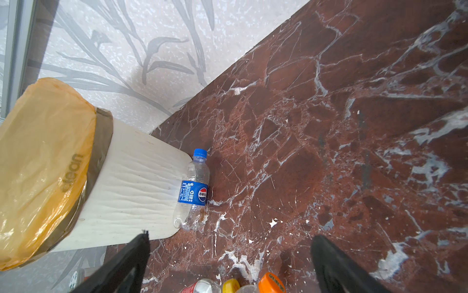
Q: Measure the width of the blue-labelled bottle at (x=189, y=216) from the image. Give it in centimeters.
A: about 5.6cm
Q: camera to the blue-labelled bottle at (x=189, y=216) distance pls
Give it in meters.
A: about 0.364m
